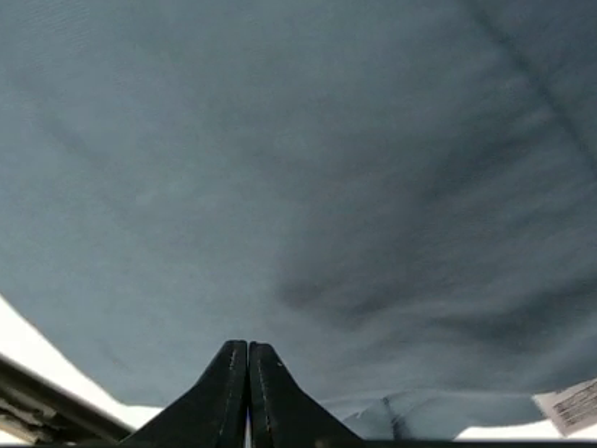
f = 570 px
Query: Let me check the distance from the cloth @ [223, 114] to the point at [537, 93].
[A] 12.9cm
[B] 6.1cm
Result: B
Query: Which has the lower depth value, the white label @ [596, 399] or the cloth @ [223, 114]?
[A] the white label
[B] the cloth
Result: B
Query: i need the depth for the point at [237, 20]
[A] 3.0cm
[B] 5.7cm
[C] 10.8cm
Result: C
Query: Checking: how far is the point at [133, 349] from my camera right now?
[A] 13.9cm
[B] 20.2cm
Result: B
Query: How far into the scene is the point at [299, 331], counting from the camera?
[A] 17.3cm
[B] 11.1cm
Result: A
Query: What depth does the camera see the point at [268, 379] at?
[A] 23.3cm
[B] 10.6cm
[C] 4.8cm
Result: B
Query: How far off is the point at [537, 93] from whoever took this picture?
[A] 81.8cm
[B] 21.2cm
[C] 10.8cm
[D] 41.6cm
Result: C
Query: The point at [148, 282] is how far from the camera?
[A] 17.3cm
[B] 30.0cm
Result: A
